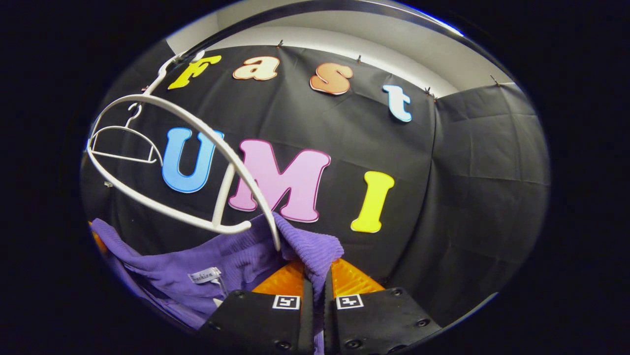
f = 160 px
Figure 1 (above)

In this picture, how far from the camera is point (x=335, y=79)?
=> 22.5 in
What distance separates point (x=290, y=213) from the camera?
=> 20.2 in
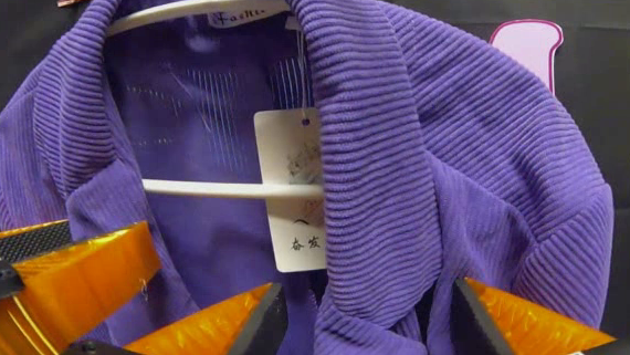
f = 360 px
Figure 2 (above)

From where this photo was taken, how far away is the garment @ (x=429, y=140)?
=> 5.4 in
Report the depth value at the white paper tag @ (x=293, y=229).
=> 6.3 in
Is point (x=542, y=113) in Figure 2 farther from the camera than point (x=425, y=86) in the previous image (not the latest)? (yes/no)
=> no
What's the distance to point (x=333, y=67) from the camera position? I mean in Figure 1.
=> 22.6 in
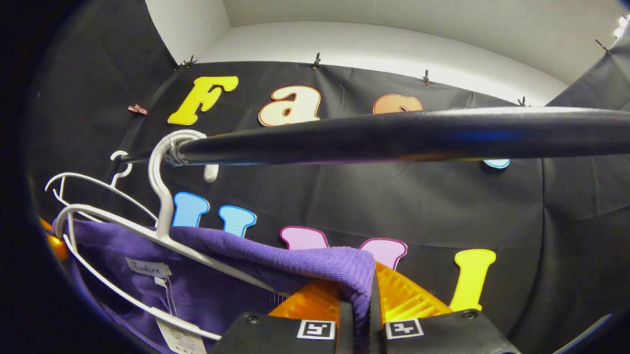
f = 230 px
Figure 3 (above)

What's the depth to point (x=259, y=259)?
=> 4.8 in
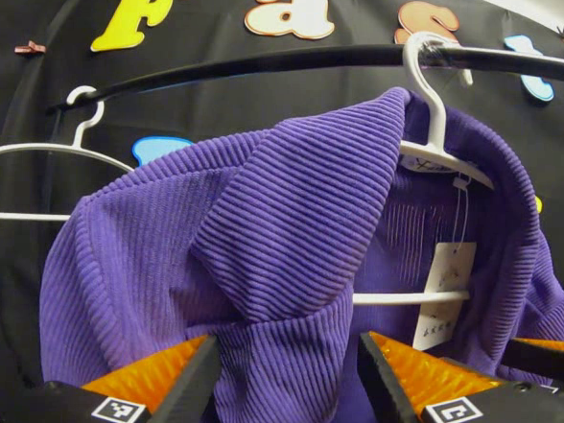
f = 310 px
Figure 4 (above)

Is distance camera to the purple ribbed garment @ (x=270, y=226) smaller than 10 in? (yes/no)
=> yes
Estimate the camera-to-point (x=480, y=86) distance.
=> 23.1 in
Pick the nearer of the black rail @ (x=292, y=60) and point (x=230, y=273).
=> point (x=230, y=273)
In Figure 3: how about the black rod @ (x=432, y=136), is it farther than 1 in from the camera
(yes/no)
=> yes
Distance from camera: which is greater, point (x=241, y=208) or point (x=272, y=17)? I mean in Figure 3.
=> point (x=272, y=17)
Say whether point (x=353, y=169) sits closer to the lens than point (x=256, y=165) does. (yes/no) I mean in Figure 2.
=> yes
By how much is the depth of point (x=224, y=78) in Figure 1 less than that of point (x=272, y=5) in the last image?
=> 6.2 in
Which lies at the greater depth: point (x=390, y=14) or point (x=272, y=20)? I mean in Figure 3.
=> point (x=272, y=20)
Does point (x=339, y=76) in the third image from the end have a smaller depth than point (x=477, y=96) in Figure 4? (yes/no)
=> yes
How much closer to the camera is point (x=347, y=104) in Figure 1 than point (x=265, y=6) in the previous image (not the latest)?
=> 37.6 in
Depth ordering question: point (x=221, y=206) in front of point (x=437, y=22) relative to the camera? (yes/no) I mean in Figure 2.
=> no
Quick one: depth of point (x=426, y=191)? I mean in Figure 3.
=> 21.8 in
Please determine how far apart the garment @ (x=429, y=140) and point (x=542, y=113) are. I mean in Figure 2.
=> 2.0 in
